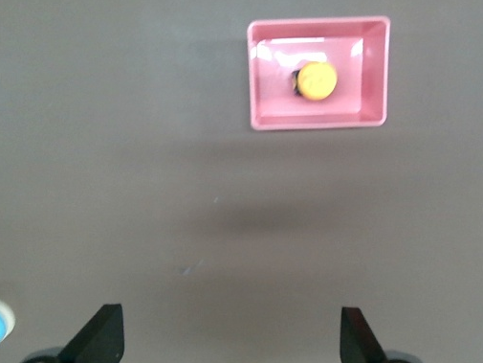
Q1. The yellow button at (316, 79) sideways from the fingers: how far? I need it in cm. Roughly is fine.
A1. Just about 7 centimetres to the right.

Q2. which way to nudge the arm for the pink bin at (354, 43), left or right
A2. The answer is right.

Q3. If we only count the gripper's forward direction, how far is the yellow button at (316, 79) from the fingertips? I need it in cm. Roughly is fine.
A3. The yellow button at (316, 79): 23 centimetres.

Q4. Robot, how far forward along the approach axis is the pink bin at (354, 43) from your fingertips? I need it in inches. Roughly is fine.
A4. 12 inches along the approach axis.

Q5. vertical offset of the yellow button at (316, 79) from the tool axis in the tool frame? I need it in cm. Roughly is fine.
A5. It's 14 centimetres up in the gripper's frame.

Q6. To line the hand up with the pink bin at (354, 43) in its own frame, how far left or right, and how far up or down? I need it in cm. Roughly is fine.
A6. Go 13 centimetres to the right and 19 centimetres up.

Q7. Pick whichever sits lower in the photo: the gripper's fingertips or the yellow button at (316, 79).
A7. In the photo, the gripper's fingertips appear lower than the yellow button at (316, 79).

